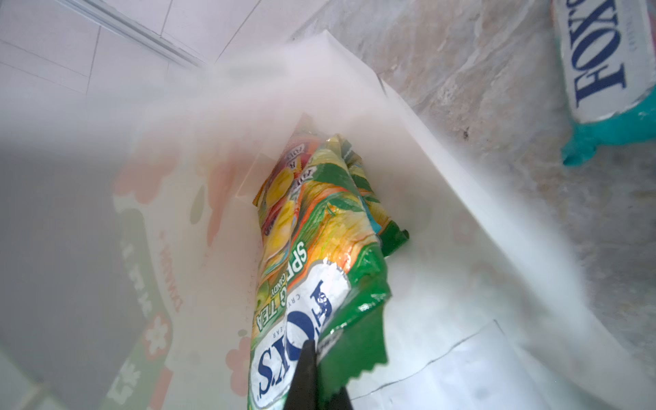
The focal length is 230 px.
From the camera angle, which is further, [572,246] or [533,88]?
[533,88]

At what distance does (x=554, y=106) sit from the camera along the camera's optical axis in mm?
170

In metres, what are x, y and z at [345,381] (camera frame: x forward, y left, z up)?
(0.068, -0.009, -0.044)

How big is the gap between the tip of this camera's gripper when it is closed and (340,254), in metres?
0.039

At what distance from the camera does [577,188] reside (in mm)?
155

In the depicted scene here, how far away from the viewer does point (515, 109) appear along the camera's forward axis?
18.6cm

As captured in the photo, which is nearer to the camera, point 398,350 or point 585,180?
point 585,180

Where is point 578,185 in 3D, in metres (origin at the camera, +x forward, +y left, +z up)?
(0.155, -0.177, 0.023)

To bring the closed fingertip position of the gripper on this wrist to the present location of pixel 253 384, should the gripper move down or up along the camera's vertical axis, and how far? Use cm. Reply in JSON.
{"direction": "down", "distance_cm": 2.6}

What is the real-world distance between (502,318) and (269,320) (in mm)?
172

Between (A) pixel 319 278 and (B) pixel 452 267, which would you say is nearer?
(A) pixel 319 278

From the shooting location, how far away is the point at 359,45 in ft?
1.074

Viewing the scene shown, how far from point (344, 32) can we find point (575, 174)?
0.340m

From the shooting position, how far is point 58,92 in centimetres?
48.3

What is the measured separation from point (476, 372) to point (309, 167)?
7.60 inches

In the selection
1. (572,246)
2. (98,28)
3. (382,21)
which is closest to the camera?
(572,246)

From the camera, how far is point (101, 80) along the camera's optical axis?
1.719 ft

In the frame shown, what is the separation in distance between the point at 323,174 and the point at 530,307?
17.0 cm

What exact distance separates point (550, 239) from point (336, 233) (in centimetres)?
16.4

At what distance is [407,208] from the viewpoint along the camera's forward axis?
24.0 centimetres

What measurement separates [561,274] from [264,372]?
0.644 ft

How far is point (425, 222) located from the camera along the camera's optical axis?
8.81 inches

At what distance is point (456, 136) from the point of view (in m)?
0.216

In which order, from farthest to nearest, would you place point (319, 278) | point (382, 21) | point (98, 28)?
point (98, 28) > point (382, 21) > point (319, 278)

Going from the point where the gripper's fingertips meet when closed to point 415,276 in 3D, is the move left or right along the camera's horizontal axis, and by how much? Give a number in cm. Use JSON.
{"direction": "right", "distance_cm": 9.8}

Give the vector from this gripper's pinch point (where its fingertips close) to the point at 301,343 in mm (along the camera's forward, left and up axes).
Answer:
(2, 5, 3)

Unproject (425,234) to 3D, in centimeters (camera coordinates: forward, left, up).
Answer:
(22.3, -10.6, -1.2)
